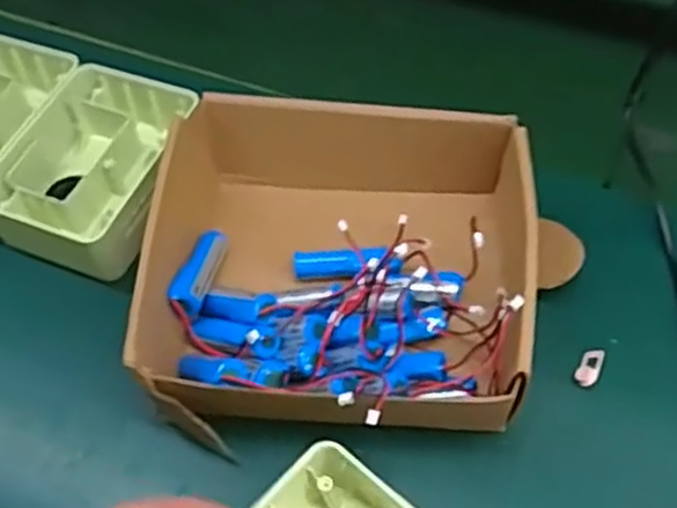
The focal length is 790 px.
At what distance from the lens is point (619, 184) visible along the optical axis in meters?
0.571

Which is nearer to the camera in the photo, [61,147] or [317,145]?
[317,145]

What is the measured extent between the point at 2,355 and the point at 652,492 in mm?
406

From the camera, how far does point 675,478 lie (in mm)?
436

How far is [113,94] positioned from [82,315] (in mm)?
181

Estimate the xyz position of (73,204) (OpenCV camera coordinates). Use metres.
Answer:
(-0.181, -0.034, 0.541)

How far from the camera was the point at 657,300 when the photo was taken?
497 millimetres

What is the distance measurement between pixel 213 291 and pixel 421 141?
0.542ft

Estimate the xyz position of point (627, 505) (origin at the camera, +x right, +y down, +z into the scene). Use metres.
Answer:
(0.161, 0.140, 0.438)

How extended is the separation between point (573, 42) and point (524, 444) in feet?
2.965

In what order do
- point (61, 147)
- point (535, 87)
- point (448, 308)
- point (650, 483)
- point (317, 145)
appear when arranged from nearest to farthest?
point (650, 483) < point (448, 308) < point (317, 145) < point (61, 147) < point (535, 87)

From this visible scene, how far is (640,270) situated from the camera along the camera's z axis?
512mm

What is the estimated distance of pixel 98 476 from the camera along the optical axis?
0.457m

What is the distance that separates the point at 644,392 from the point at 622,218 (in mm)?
128

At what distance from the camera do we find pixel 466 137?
1.658 ft

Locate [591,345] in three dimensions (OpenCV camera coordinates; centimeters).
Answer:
(15.5, 5.6, 48.3)

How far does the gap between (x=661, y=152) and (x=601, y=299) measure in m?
0.158

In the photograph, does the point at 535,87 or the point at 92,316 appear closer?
the point at 92,316

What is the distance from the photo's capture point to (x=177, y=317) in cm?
46.6

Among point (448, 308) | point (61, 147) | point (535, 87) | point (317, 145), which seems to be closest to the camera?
point (448, 308)

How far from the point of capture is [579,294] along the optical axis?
507mm

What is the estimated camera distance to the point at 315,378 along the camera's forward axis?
42.5 centimetres

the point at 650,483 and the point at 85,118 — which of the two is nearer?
the point at 650,483
